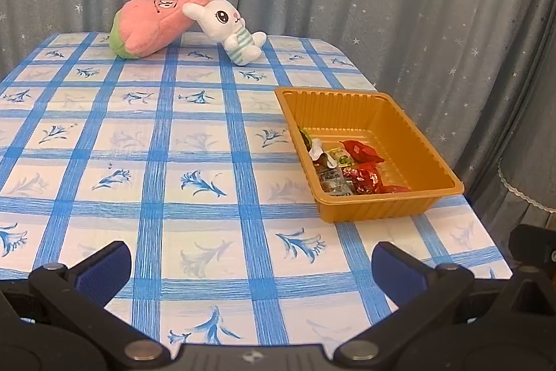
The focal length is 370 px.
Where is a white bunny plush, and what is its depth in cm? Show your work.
Pixel: (218, 19)
Opposite edges: (205, 5), (258, 57)
Apparent size = sqrt((258 - 205)**2 + (57 - 5)**2) = 74 px
Physical size ~ 15.6 cm
Distance = focal length * physical size / apparent size = 370 * 15.6 / 74 = 78.0 cm
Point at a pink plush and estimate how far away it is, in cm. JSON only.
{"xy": [147, 23], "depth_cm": 70.3}
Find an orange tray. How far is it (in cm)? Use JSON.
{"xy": [331, 115], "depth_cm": 61.3}
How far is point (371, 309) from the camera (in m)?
0.35
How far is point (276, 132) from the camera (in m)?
0.60
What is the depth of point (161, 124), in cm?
57.9
